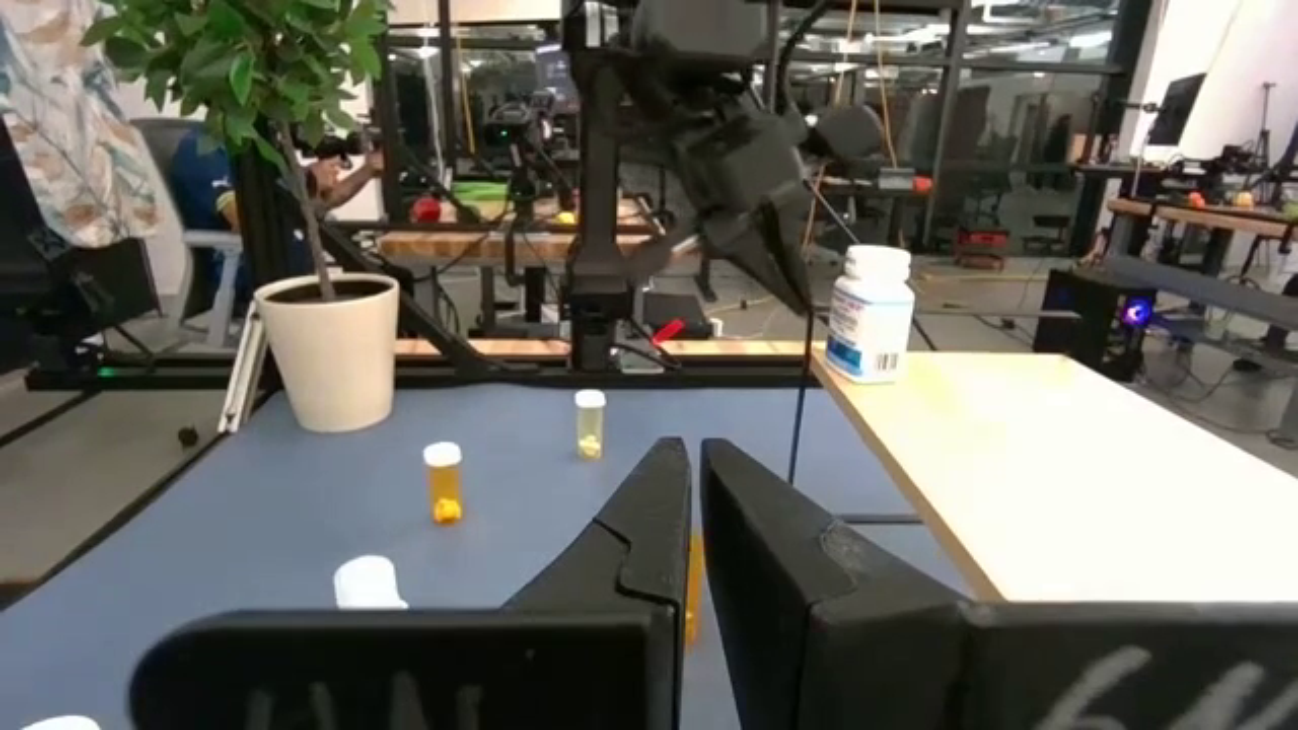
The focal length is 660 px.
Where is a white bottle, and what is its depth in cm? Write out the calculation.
Pixel: (873, 311)
Endpoints: (864, 382), (879, 245)
Apparent size = sqrt((879 - 864)**2 + (382 - 245)**2) = 138 px
Actual size ~ 8.7 cm
Depth = focal length * actual size / apparent size = 660 * 8.7 / 138 = 41.6 cm
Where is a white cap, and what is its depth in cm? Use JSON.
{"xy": [443, 455], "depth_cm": 50.2}
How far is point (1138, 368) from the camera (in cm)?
297.9
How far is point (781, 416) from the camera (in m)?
0.73
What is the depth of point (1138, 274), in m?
2.85
